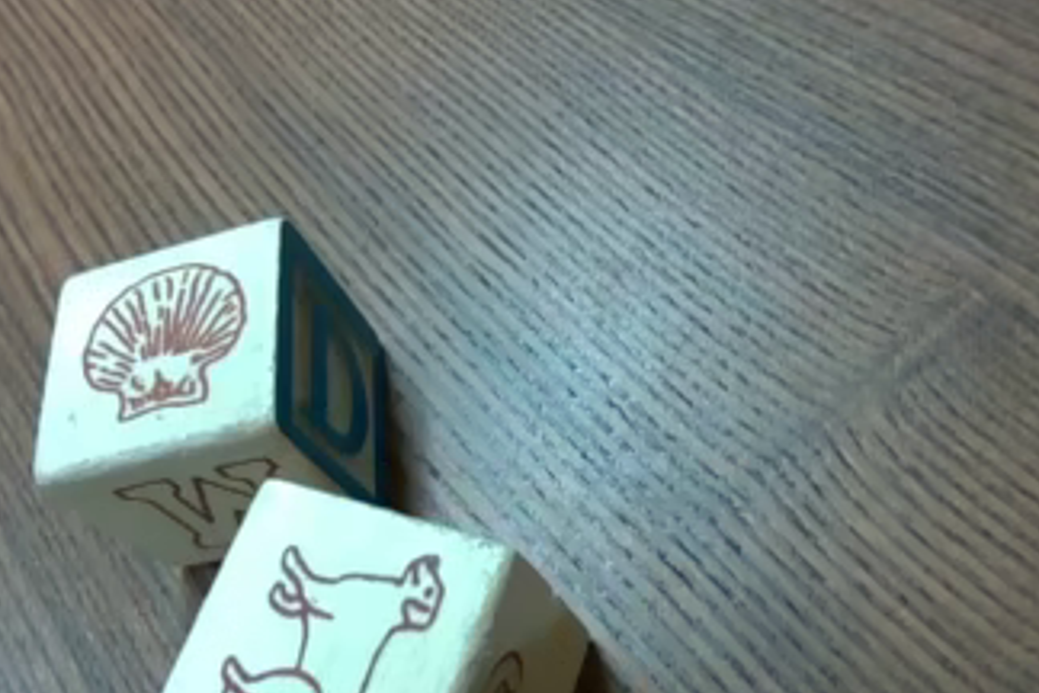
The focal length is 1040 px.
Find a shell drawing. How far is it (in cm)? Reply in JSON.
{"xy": [171, 325], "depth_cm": 11.9}
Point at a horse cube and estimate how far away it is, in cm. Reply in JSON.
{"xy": [386, 649], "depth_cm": 9.3}
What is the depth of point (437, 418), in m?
0.140
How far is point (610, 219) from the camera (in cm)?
14.7
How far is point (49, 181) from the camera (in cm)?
18.7
